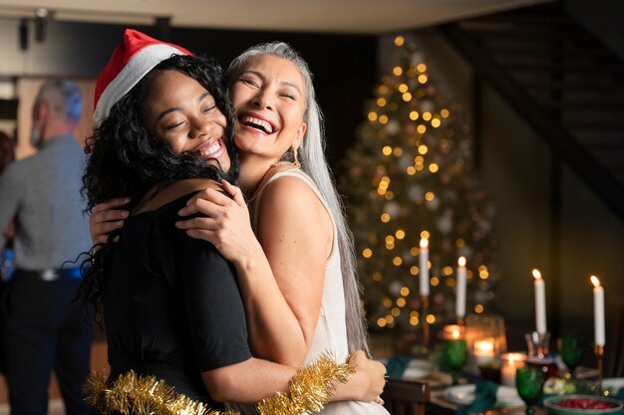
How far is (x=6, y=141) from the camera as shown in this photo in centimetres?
483

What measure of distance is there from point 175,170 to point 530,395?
141 cm

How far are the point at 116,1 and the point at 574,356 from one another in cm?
434

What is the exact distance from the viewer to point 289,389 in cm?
175

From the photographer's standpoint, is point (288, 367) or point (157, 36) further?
point (157, 36)

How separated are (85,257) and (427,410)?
232 centimetres

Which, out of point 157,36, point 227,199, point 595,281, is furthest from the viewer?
point 157,36

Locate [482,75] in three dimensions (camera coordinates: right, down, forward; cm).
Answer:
(136, -106, 761)

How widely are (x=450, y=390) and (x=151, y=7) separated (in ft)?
14.6

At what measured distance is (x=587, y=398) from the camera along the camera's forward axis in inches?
107

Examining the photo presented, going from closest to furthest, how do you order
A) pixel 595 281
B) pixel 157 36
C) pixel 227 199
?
1. pixel 227 199
2. pixel 595 281
3. pixel 157 36

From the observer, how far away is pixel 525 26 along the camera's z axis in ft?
26.8

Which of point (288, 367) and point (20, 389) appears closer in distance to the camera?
point (288, 367)

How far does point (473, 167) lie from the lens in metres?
8.42

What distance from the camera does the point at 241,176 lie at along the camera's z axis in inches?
83.4

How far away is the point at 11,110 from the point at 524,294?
14.6 ft

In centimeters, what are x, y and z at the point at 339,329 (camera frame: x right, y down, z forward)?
(6, 26, 205)

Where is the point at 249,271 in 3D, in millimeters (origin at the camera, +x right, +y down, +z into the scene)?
(-110, 113, 1684)

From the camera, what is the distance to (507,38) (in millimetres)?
8625

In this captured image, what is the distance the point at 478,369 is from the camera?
11.3 ft

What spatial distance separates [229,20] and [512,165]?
2.76 meters

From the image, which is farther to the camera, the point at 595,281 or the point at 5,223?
the point at 5,223

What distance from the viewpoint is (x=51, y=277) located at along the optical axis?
171 inches
